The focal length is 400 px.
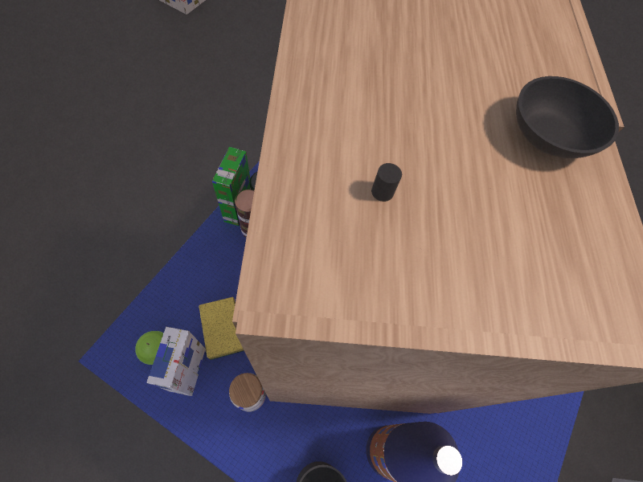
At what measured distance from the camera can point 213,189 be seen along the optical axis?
1966mm

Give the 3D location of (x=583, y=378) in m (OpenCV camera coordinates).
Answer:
(0.213, 0.112, 0.326)

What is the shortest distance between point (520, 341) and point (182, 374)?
564mm

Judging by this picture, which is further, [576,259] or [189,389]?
[189,389]

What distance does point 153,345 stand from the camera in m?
0.74

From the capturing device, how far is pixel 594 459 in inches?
61.47

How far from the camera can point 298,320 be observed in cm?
27.1

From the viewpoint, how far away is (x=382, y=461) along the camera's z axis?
62.0cm

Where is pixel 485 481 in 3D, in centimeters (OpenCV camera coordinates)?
(30.2, 44.4, 73.8)

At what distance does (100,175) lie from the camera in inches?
76.91

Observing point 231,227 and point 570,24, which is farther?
point 231,227

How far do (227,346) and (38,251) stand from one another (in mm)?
1453

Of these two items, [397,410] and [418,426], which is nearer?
[418,426]

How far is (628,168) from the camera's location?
7.317 feet

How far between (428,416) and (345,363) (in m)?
0.54

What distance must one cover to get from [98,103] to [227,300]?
187.2 cm

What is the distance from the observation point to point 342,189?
321 mm
